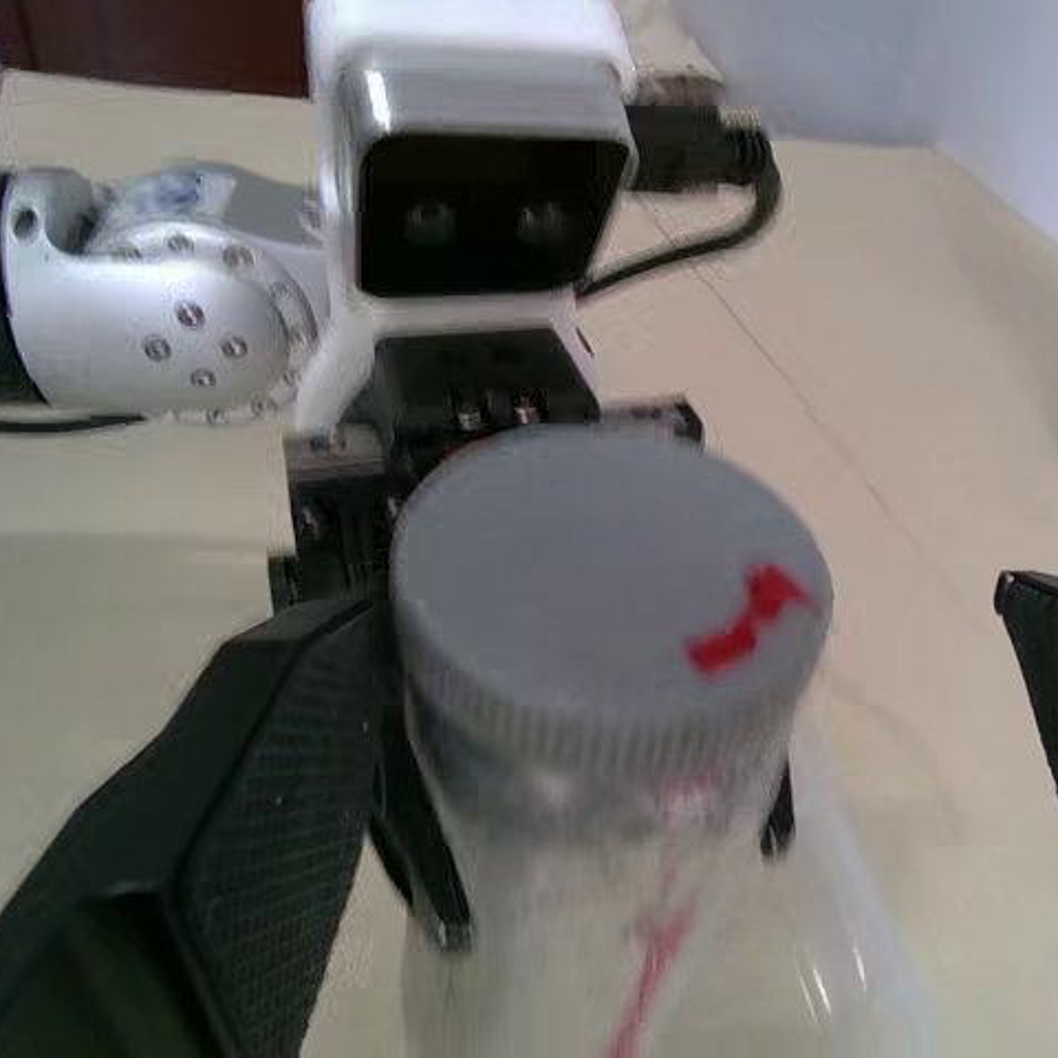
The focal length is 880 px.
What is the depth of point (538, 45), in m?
0.122
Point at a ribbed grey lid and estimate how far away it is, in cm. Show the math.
Pixel: (613, 605)
Edges: (394, 576), (825, 630)
Apparent span = sqrt((825 - 394)^2 + (630 - 576)^2) = 434 px
True span ≈ 4.3 cm
Distance = focal length * true span / apparent span = 880 * 4.3 / 434 = 8.7 cm
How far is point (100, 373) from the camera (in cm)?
20.5
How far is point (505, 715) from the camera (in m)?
0.079
